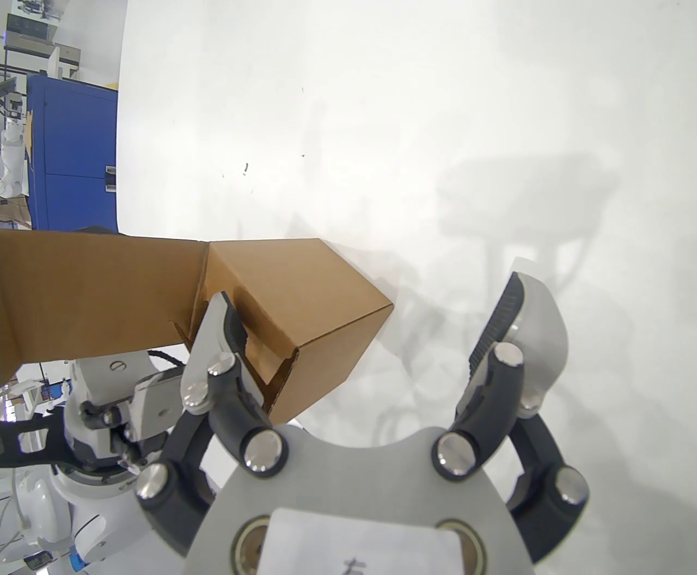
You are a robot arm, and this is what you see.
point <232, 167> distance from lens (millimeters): 254
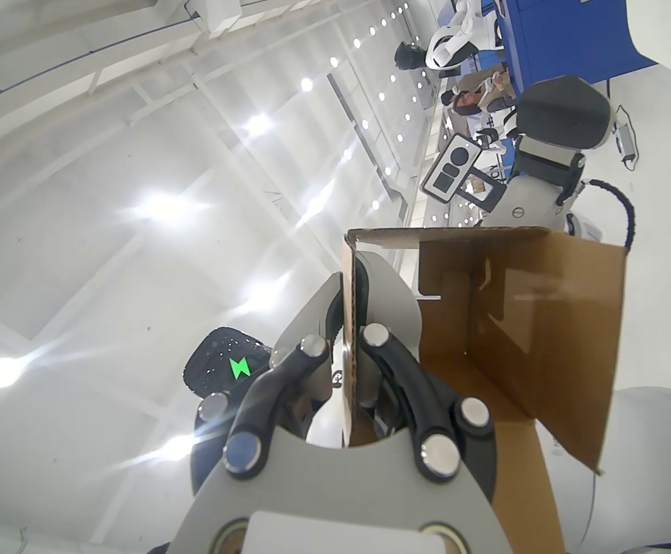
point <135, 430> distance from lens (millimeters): 3571
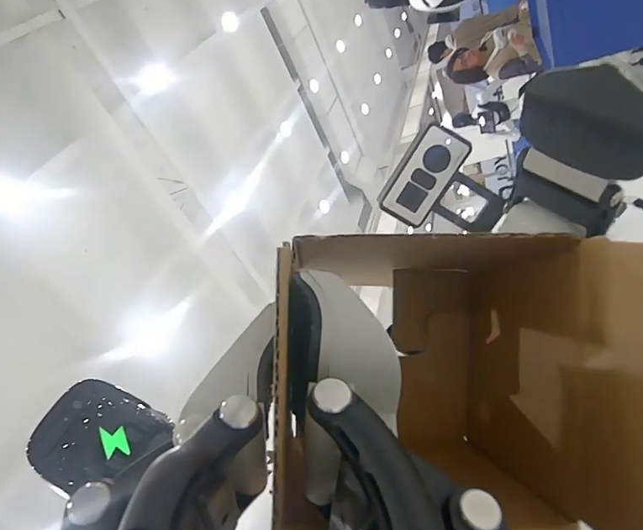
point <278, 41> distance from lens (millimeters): 5864
